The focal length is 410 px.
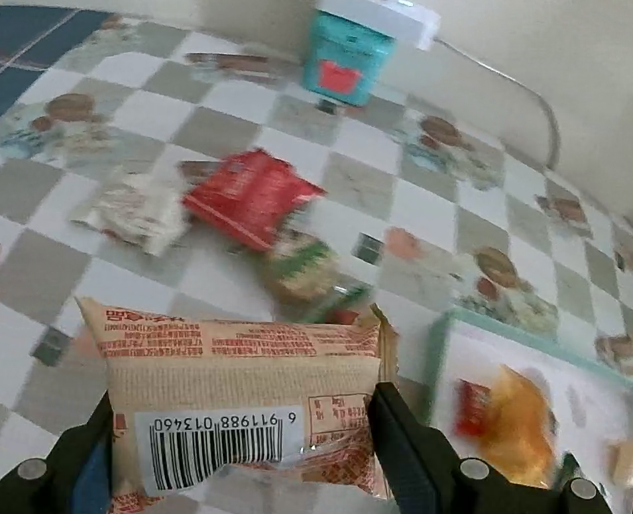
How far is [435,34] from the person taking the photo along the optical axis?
386 millimetres

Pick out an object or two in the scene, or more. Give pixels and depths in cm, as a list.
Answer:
- red packet (251,200): 26.7 cm
- tray (440,352): 26.3 cm
- white power strip (374,13): 32.8 cm
- green packet (301,266): 27.0 cm
- white packet (135,216): 25.7 cm
- orange packet (516,425): 22.5 cm

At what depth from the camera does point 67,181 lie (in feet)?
0.902

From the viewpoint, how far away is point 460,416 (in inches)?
10.18

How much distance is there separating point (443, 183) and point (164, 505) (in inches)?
14.17

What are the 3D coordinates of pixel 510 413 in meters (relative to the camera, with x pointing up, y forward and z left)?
(-0.101, 0.240, -0.135)

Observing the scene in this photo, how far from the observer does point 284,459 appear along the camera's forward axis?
0.283 feet

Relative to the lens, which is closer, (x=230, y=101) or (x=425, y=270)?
(x=425, y=270)

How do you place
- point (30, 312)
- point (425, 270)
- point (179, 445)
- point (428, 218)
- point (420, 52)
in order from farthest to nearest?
point (420, 52) > point (428, 218) > point (425, 270) > point (30, 312) > point (179, 445)

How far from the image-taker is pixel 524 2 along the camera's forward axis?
326 millimetres

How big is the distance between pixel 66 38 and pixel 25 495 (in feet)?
1.659

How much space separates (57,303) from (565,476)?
1.334 feet

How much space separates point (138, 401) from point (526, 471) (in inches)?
9.16

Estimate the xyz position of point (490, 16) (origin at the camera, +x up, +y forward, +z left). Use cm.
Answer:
(25.5, 35.2, -19.6)

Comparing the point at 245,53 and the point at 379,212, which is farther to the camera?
the point at 245,53

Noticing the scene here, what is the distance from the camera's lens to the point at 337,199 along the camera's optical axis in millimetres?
336

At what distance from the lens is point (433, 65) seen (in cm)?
41.9

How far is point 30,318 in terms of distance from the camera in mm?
216
